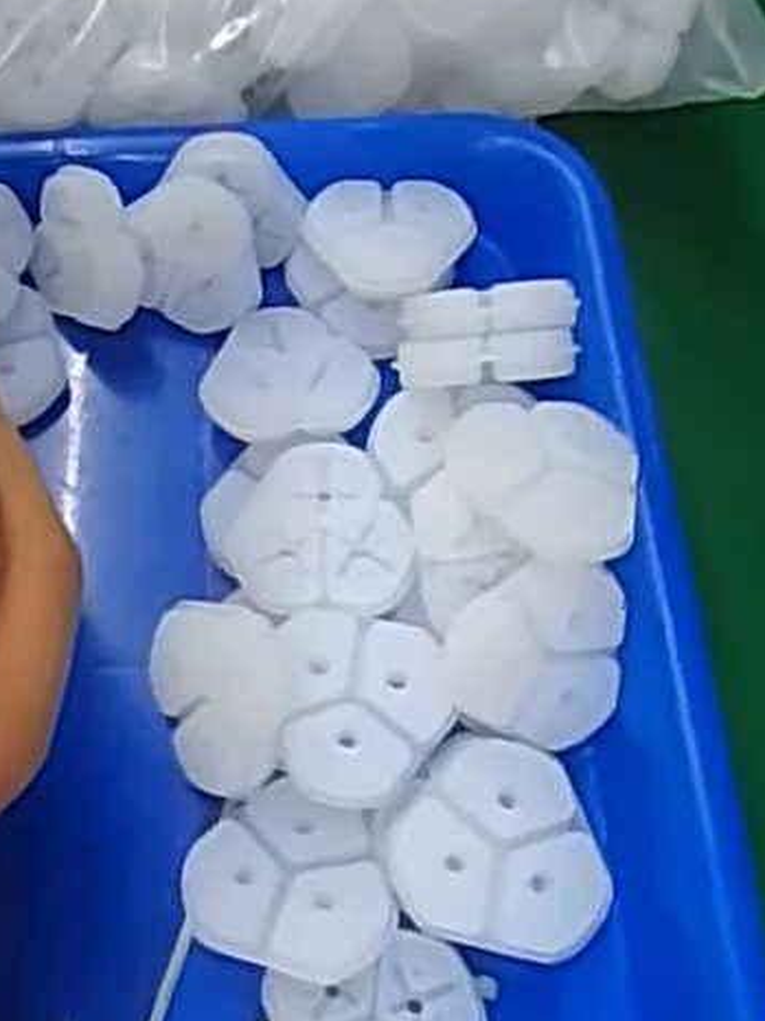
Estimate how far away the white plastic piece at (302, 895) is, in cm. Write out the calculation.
Opposite edges: (180, 885), (390, 886)
Actual size ≈ 3.8 cm
Size in the image = √((390 − 180)² + (886 − 885)²) = 210 px
Focal length ≈ 1400 px
Distance = focal length × actual size ÷ size in the image = 1400 × 3.8 ÷ 210 = 25.3 cm
